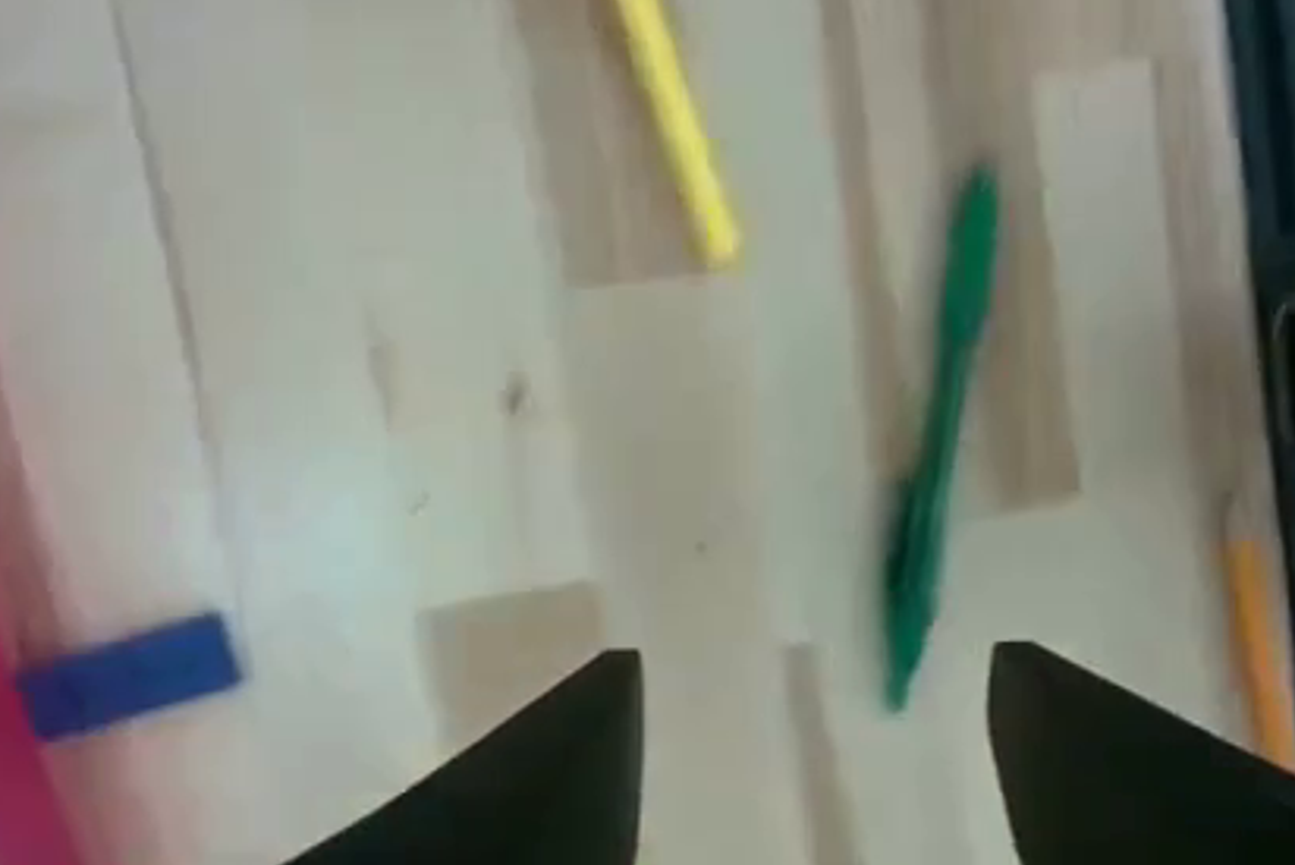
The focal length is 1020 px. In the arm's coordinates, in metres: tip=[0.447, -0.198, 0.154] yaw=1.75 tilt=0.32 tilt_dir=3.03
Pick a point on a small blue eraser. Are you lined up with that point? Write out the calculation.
Small blue eraser: pixel (127, 671)
Where the gripper would land: (703, 562)
Error right in the image ≈ -0.143 m
Error up in the image ≈ -0.026 m
Image right, in the arm's axes = (cos(yaw), sin(yaw)) = (cos(1.75), sin(1.75)) = (-0.178, 0.984)
Image up, in the arm's axes = (-sin(yaw), cos(yaw)) = (-0.984, -0.178)
Move = error right × image right + error up × image up = -0.143 × (-0.178, 0.984) + (-0.026) × (-0.984, -0.178) = (0.051, -0.136) m
Goal = tip + move = (0.447, -0.198) + (0.051, -0.136) = (0.498, -0.334) m
Length of the move = √(0.051² + (-0.136)²) = 0.145 m
Lined up (within 0.02 m)? 0.145 ≥ 0.02, so no
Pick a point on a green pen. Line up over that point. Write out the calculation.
Green pen: pixel (938, 438)
Where the gripper would land: (703, 562)
Error right in the image ≈ 0.058 m
Error up in the image ≈ 0.031 m
Image right, in the arm's axes = (cos(yaw), sin(yaw)) = (cos(1.75), sin(1.75)) = (-0.178, 0.984)
Image up, in the arm's axes = (-sin(yaw), cos(yaw)) = (-0.984, -0.178)
Move = error right × image right + error up × image up = 0.058 × (-0.178, 0.984) + 0.031 × (-0.984, -0.178) = (-0.041, 0.052) m
Goal = tip + move = (0.447, -0.198) + (-0.041, 0.052) = (0.406, -0.146) m
Length of the move = √((-0.041)² + 0.052²) = 0.066 m
Lined up already (within 0.02 m)? 0.066 ≥ 0.02, so no
